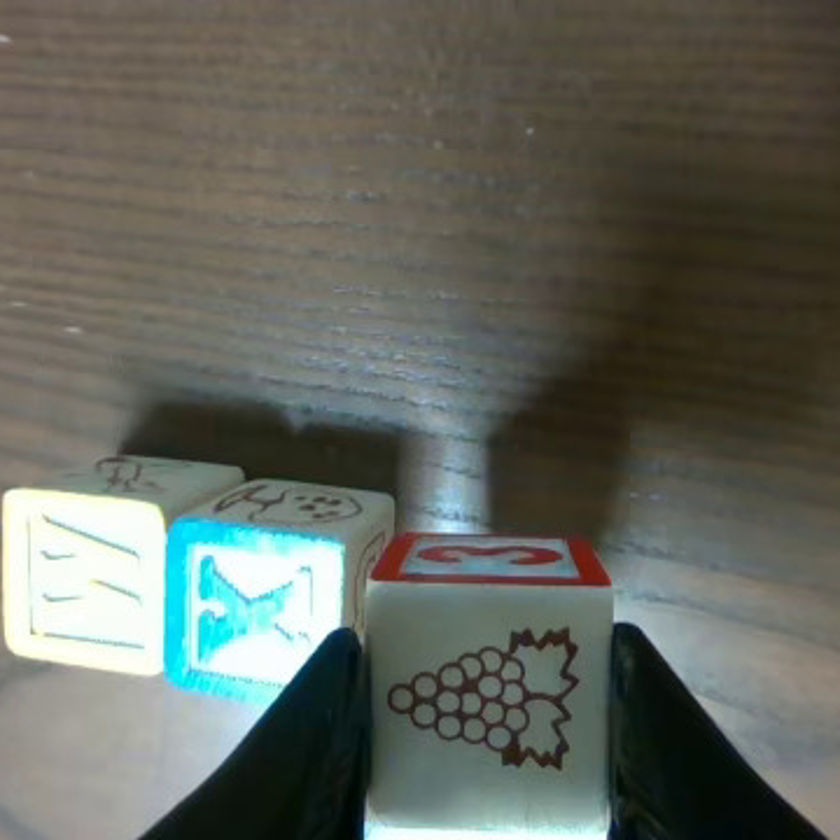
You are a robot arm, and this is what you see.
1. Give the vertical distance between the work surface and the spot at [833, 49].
Measured up from the work surface, the spot at [833, 49] is at 0.000 meters.
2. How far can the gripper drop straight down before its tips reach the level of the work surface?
The tool tip's height over the work surface is 0.051 meters.
